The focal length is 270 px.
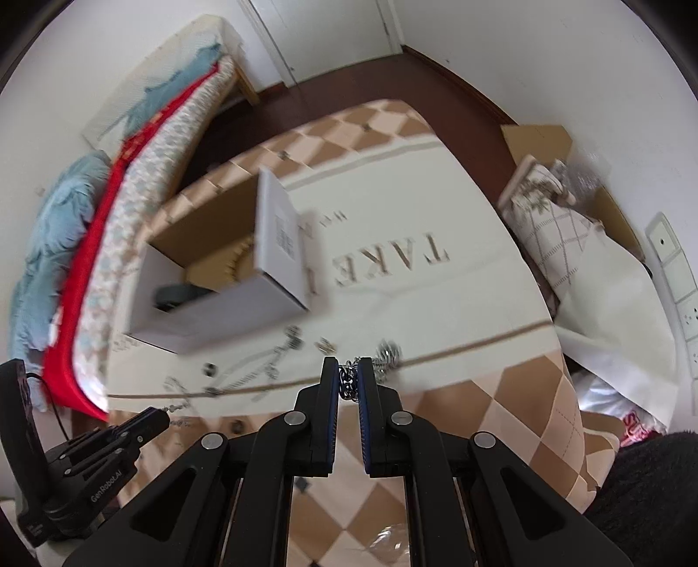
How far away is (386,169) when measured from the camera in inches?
10.60

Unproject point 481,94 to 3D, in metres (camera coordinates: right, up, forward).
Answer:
(0.604, 0.907, 0.837)

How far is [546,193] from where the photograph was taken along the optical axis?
0.450 metres

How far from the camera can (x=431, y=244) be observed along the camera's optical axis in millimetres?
218

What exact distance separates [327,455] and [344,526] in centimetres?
15.5

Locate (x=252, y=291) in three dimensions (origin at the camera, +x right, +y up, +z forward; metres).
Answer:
(-0.066, 0.004, 0.182)

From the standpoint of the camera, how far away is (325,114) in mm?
1203

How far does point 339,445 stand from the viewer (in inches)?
6.96

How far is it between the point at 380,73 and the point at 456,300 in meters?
1.822

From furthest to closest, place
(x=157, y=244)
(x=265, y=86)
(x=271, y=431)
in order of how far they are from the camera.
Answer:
(x=265, y=86) > (x=157, y=244) > (x=271, y=431)

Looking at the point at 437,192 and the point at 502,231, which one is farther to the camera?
the point at 437,192

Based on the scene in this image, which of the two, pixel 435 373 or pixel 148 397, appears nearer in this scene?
pixel 435 373

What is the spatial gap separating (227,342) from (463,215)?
253mm

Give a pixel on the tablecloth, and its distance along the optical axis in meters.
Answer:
[392,296], 0.211 meters

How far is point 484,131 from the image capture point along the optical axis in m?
0.855

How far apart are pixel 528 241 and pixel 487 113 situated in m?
0.855

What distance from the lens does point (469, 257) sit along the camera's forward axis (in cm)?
20.4

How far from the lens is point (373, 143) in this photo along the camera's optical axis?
0.295 meters
